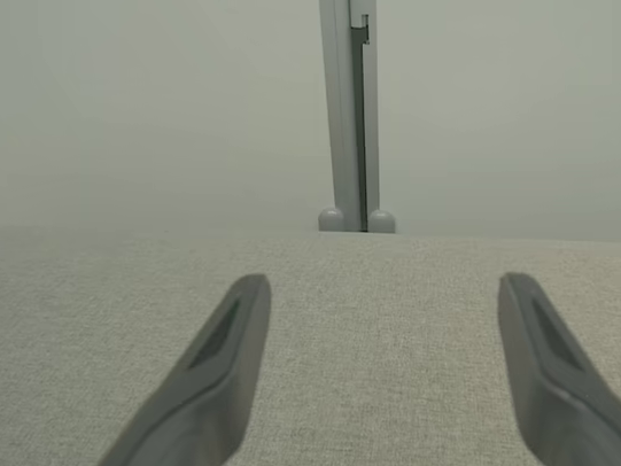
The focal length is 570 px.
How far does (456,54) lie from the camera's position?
680 mm

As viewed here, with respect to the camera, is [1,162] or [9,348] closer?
[9,348]

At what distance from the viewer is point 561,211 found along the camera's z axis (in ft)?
2.414

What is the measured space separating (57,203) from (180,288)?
0.604 metres

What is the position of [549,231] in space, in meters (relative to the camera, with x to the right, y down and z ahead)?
(0.329, -0.003, 0.750)

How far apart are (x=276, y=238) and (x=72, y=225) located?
572 mm

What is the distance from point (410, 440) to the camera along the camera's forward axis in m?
0.259

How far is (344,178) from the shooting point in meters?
0.798

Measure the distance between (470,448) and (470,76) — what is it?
0.539 metres

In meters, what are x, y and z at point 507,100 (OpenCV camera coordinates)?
(0.247, -0.167, 0.688)

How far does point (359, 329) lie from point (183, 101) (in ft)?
1.817

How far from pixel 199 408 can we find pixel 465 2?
2.217ft

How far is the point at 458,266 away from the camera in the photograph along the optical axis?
40.4 centimetres

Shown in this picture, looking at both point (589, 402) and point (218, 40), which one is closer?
point (589, 402)

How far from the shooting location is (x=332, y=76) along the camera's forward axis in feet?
2.409

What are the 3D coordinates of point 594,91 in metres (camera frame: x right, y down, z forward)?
(0.345, -0.174, 0.656)

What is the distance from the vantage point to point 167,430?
0.073 meters

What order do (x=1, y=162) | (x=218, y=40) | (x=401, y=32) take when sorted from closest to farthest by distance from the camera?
1. (x=401, y=32)
2. (x=218, y=40)
3. (x=1, y=162)

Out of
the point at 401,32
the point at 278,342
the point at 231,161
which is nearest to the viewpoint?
the point at 278,342

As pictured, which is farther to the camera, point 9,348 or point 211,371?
point 9,348

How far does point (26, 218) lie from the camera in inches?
37.29

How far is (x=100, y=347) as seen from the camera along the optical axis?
0.345 m

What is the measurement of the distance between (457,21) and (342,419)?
0.543 metres
